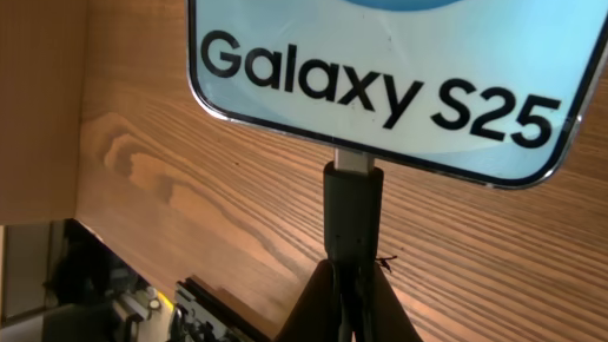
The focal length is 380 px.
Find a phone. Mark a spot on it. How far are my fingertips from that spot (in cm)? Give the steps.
Where the fingertips would meet: pixel (348, 277), depth ~ 9.5 cm
Phone: pixel (404, 43), depth ~ 6.1 cm
Ahead = object depth - fingertip depth = 6.1 - 9.5 = -3.4 cm
Right of the fingertips ~ 0.9 cm
Down from the fingertips ~ -5.0 cm
Total distance = sqrt(ahead**2 + right**2 + down**2) = sqrt((-3.4)**2 + 0.9**2 + (-5.0)**2) = 6.1 cm
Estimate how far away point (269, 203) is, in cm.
43.0
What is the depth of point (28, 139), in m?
0.676
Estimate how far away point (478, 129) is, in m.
0.062
